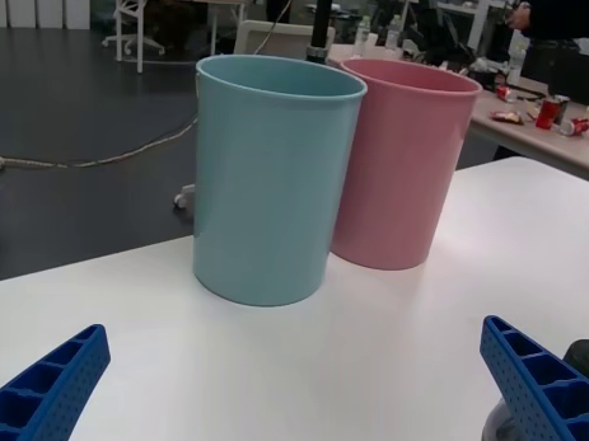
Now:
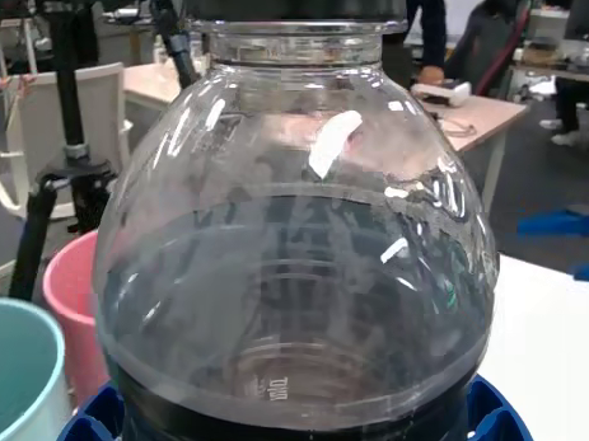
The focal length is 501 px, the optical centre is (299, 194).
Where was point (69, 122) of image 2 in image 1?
[318, 27]
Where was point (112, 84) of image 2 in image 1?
hidden
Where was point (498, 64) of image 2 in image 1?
out of view
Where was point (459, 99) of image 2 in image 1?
out of view
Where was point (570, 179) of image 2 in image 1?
out of view
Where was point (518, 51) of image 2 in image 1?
out of view
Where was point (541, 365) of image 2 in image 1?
out of view
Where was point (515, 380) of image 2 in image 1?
out of view
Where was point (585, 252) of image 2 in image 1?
out of view
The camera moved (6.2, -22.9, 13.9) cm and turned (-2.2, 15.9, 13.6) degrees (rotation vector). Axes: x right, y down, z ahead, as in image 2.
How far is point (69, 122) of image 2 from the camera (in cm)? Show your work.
In image 1: (318, 27)
Lens distortion: small
With the camera's turn undone = (318, 27) rotated by (2.2, -15.9, -13.6) degrees = (132, 15)
Shift in y = 15 - 122 = -107 px
Pixels from centre = 15 - 194 = -179 px
Depth = (focal length * move down - pixels from centre * move ahead) / shift = (501 * (-22.9) - (-179) * 13.9) / (-107) = (-11472.9 - (-2488.1)) / (-107) = -8984.8 / (-107) = 84.0 cm
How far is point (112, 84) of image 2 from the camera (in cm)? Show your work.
In image 1: hidden, so can't triangulate
Depth ~ 189.5 cm
